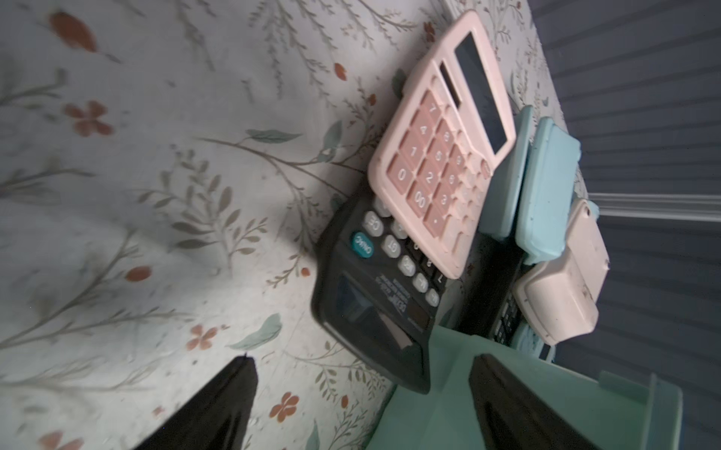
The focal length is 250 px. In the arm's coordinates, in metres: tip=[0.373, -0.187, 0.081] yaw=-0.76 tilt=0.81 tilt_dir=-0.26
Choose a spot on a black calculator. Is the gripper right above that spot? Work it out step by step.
Black calculator: pixel (374, 296)
Going straight down, the gripper lands at: (281, 309)
Gap right in the image ≈ 0.044 m
Gap up in the image ≈ 0.005 m
Image right, in the arm's axes = (cos(yaw), sin(yaw)) = (cos(-0.76), sin(-0.76)) = (0.725, -0.689)
Image up, in the arm's axes = (-sin(yaw), cos(yaw)) = (0.689, 0.725)
Move = gap right * image right + gap up * image up = 0.044 * (0.725, -0.689) + 0.005 * (0.689, 0.725) = (0.035, -0.027) m
Goal = tip + move = (0.373, -0.187) + (0.035, -0.027) = (0.408, -0.214) m
Length of the move = sqrt(0.035^2 + (-0.027)^2) = 0.044 m
Lined up (within 0.02 m)? 0.044 >= 0.02, so no
